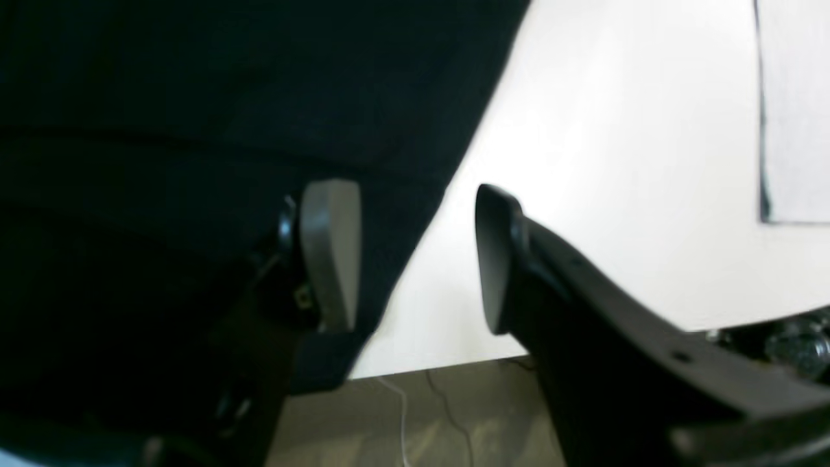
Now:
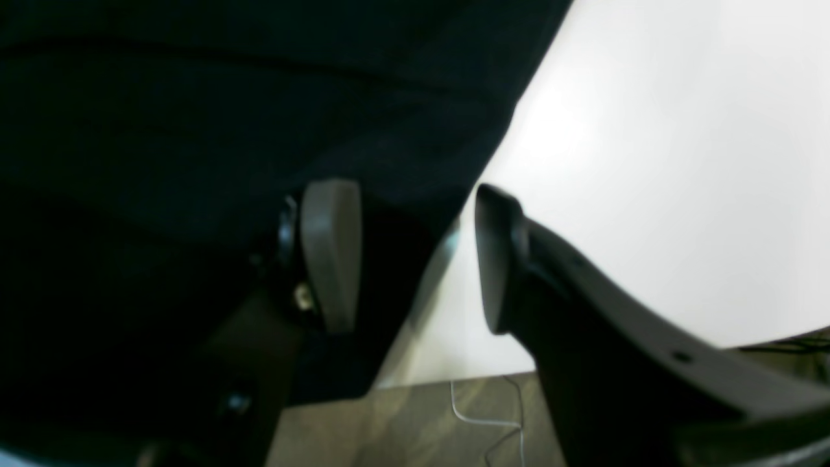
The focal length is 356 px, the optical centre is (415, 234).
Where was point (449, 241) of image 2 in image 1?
[408, 257]
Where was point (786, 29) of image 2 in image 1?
[598, 137]
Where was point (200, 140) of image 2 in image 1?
[255, 193]
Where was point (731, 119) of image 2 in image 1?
[572, 187]
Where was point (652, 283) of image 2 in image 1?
hidden
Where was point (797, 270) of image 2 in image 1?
[627, 281]
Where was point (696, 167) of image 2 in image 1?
[556, 215]
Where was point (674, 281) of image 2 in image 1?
hidden
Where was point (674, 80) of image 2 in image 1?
[536, 164]
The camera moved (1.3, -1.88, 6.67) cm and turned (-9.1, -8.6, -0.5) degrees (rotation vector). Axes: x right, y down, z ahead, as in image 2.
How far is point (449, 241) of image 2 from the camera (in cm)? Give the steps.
In image 1: (408, 257)
Lens distortion: small
With the camera's turn undone = (408, 257) rotated by (9.1, 8.6, 0.5) degrees = (462, 200)
Disparity in y = 200 - 241 = -41 px
Pixels from centre = 200 - 234 = -34 px
Depth = (focal length * move down - pixels from centre * move ahead) / disparity = (356 * (-1.88) - (-34) * 6.67) / (-41) = (-669.28 - (-226.78)) / (-41) = -442.5 / (-41) = 10.8 cm
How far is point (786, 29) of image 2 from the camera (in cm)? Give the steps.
In image 1: (598, 137)
Lens distortion: too large to triangulate
Depth by eye ~ 12.6 cm
